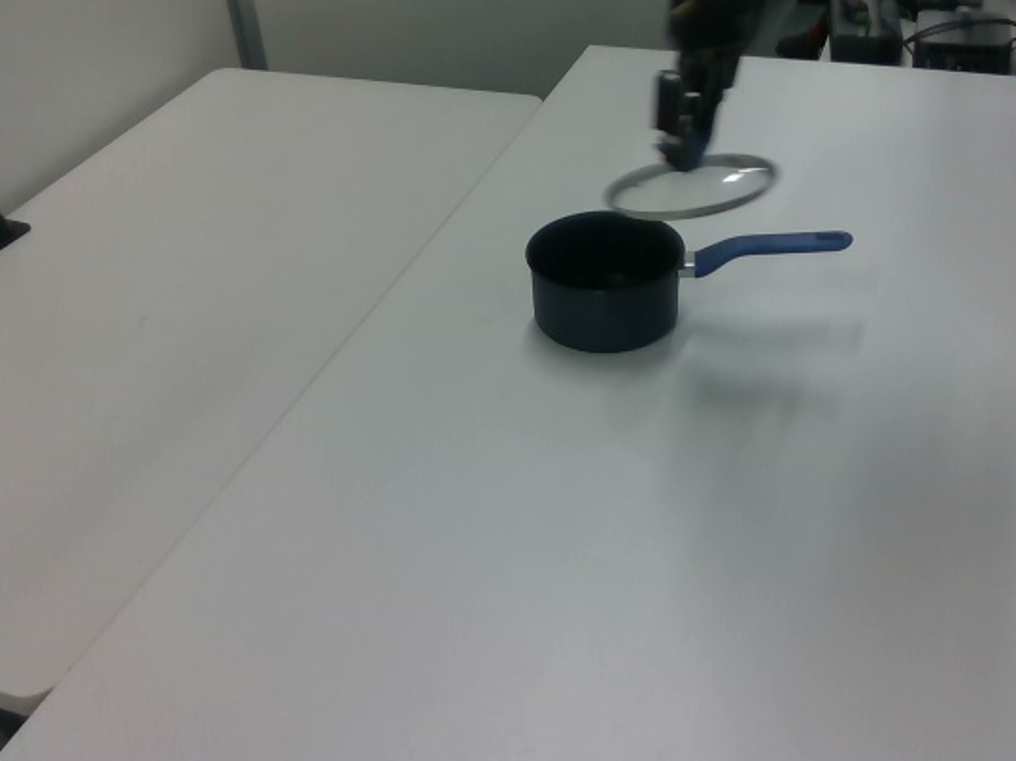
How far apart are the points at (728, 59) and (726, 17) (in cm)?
6.6
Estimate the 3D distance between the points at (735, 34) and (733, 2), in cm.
3.1
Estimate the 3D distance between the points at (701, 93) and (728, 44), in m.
0.053
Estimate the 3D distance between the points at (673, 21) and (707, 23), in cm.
3.8
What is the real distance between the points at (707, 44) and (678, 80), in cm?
3.9
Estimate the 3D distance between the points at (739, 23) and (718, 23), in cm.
1.9
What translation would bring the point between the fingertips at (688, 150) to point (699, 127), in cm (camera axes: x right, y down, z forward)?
1.3, -2.5, 1.5
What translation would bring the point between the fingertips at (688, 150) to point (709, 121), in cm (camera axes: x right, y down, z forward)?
2.1, -2.9, 0.5
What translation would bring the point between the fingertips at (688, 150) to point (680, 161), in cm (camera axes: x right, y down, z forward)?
-1.2, 1.6, -3.0
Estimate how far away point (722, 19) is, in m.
0.990
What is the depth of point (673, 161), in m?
1.086
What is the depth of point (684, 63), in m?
1.026
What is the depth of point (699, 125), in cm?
113.2
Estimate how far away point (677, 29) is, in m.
1.017
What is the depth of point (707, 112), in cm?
111.9
